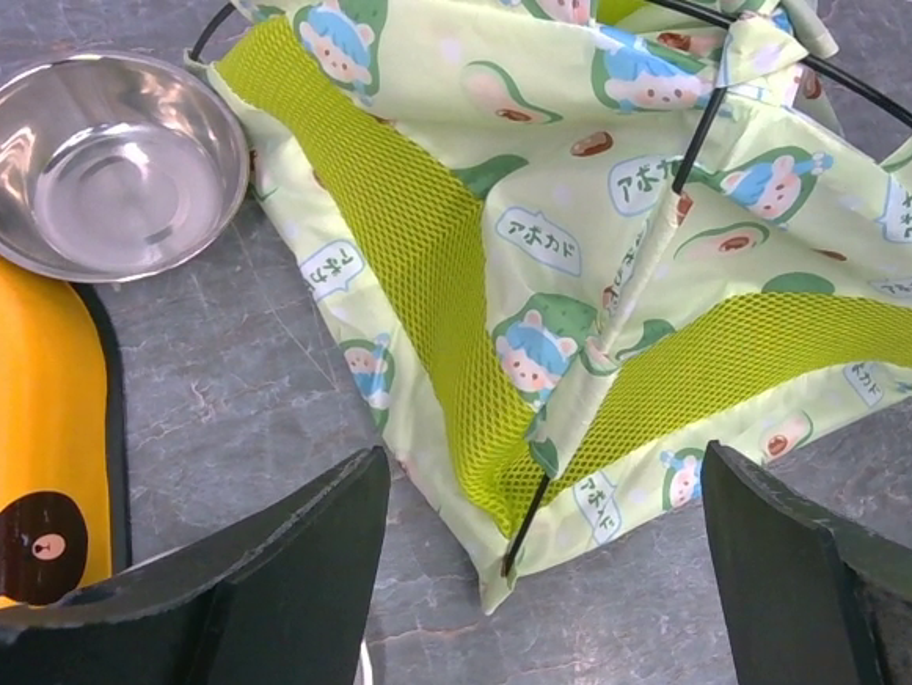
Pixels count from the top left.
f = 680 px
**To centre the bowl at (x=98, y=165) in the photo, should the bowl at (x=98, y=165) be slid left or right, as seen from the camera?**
Right.

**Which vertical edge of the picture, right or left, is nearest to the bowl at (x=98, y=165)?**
Left.

